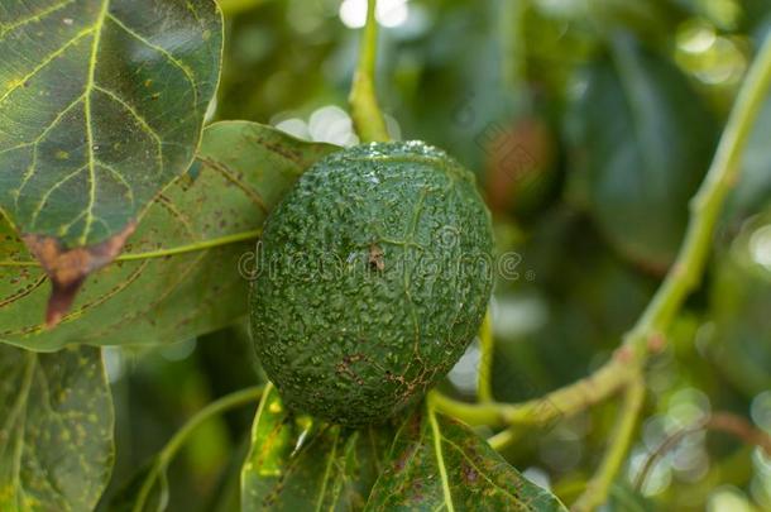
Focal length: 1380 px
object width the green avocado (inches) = 2.8
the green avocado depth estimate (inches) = 16.5
